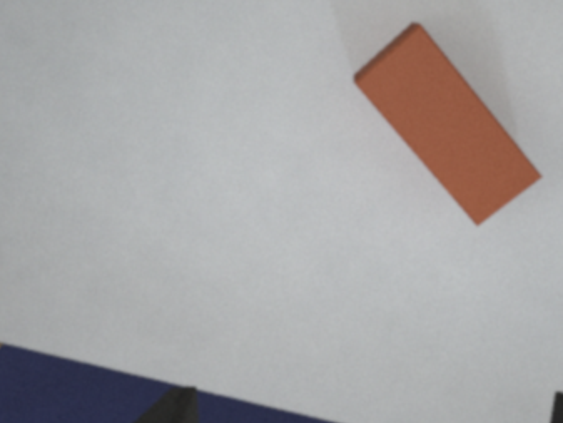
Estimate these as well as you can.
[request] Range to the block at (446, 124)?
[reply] About 0.280 m
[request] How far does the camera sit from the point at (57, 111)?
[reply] About 0.343 m
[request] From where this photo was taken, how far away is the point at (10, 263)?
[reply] About 0.380 m
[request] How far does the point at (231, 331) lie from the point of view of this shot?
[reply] About 0.379 m
